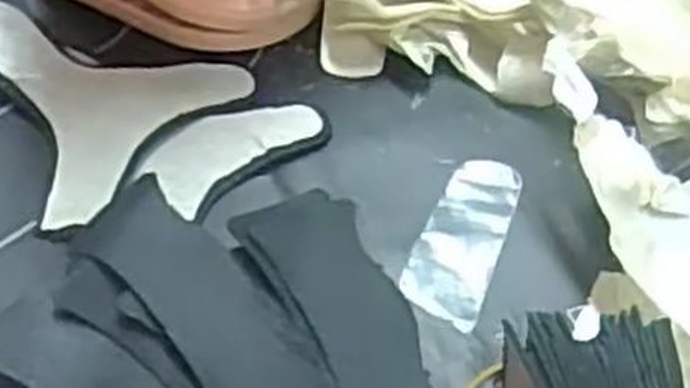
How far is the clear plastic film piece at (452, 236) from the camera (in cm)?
35.8
